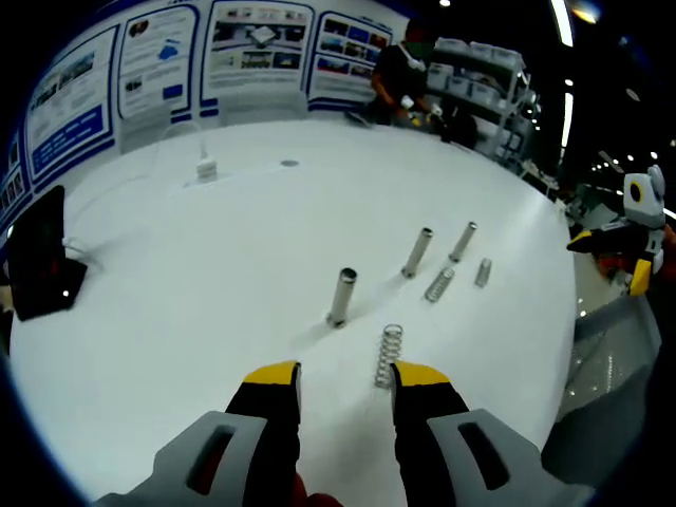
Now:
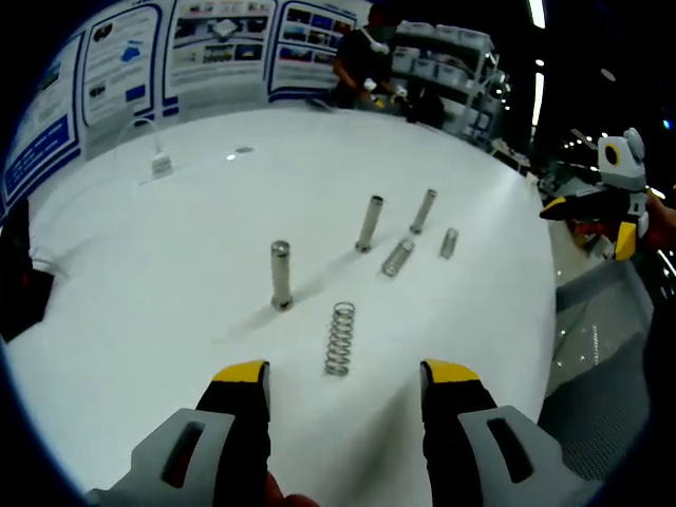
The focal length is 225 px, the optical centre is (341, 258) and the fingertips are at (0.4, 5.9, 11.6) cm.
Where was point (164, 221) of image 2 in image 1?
[212, 228]
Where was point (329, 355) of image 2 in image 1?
[378, 371]
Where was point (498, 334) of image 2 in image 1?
[517, 361]
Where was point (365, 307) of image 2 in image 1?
[410, 330]
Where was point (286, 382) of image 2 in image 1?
[338, 395]
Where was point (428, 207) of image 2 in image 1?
[468, 238]
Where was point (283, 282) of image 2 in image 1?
[343, 303]
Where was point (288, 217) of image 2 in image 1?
[338, 237]
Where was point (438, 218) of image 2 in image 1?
[474, 247]
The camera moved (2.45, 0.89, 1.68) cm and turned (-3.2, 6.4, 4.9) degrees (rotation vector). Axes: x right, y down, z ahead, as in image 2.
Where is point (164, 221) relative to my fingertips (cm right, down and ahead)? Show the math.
In image 1: (212, 228)
Lens distortion: too large to triangulate
Estimated depth: about 20.5 cm
Right of the camera: about -21.3 cm
Down from the camera: about -4.5 cm
From the fingertips = (right, down, depth) - fingertips = (-21.3, -4.5, 20.5) - (0.4, 5.9, 11.6) = (-21.7, -10.4, 8.9) cm
Between the fingers? no
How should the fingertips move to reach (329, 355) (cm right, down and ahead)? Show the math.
In image 1: (378, 371)
Lens distortion: too large to triangulate
Estimated depth: about 14.2 cm
Right of the camera: about -0.8 cm
Down from the camera: about 6.5 cm
From the fingertips = (right, down, depth) - fingertips = (-0.8, 6.5, 14.2) - (0.4, 5.9, 11.6) = (-1.2, 0.6, 2.6) cm
Between the fingers? no
